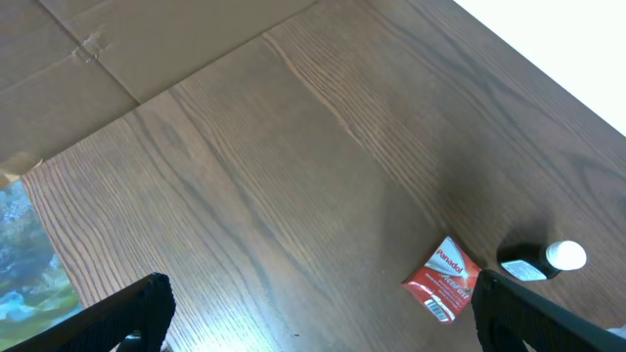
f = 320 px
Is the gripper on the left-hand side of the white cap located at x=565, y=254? Yes.
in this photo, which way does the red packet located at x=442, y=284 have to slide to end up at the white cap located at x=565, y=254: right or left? right
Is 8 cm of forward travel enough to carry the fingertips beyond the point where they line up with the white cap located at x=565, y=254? No.
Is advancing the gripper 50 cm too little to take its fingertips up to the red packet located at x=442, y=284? No.
